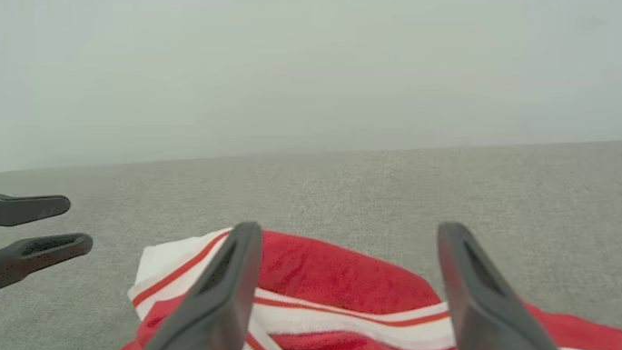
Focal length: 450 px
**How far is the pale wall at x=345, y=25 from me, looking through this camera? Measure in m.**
0.570m

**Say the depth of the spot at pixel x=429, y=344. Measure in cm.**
19.6cm

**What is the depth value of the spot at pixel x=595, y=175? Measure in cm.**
35.1cm

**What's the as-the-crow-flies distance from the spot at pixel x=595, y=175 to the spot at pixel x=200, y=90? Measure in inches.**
20.6in

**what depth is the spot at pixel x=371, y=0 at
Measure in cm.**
54.8cm

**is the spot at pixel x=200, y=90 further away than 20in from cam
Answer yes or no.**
yes

